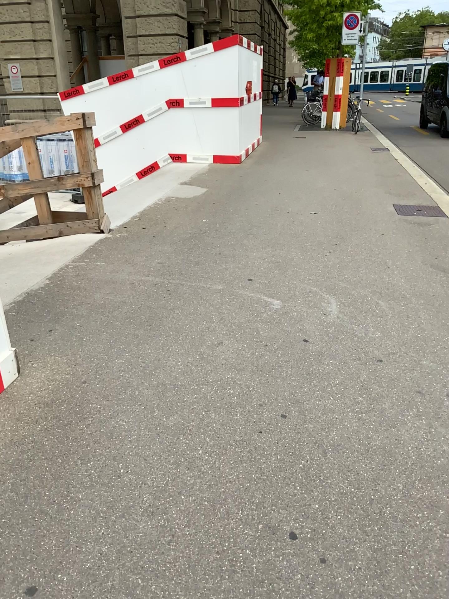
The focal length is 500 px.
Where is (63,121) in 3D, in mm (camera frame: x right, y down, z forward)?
(-1490, -1616, 4562)

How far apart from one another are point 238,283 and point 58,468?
2.03 m

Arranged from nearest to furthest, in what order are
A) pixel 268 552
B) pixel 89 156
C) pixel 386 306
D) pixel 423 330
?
pixel 268 552 → pixel 423 330 → pixel 386 306 → pixel 89 156

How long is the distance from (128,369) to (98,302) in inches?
35.8

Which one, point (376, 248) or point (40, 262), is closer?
point (40, 262)

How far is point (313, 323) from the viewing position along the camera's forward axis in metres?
3.07

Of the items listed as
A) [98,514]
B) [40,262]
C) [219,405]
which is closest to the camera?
[98,514]

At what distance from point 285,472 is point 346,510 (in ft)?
0.87

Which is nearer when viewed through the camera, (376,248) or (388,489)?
(388,489)

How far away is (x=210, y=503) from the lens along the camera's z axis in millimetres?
1770

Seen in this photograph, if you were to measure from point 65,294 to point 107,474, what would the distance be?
1829 mm

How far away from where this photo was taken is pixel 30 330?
9.78 feet

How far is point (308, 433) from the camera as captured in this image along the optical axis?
83.9 inches

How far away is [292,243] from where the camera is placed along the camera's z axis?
4.53 meters

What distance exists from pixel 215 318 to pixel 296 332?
53cm

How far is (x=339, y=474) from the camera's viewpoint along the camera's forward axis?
1902 mm

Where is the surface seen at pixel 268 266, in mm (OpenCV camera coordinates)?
(348, -248, 3980)

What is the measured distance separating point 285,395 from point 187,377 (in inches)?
20.1

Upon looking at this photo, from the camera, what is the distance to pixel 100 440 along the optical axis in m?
2.08

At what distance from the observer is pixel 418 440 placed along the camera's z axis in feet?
6.89

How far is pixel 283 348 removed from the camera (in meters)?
2.79

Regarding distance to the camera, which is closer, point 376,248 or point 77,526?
point 77,526

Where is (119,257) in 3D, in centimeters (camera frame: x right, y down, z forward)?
(-89, -34, 418)
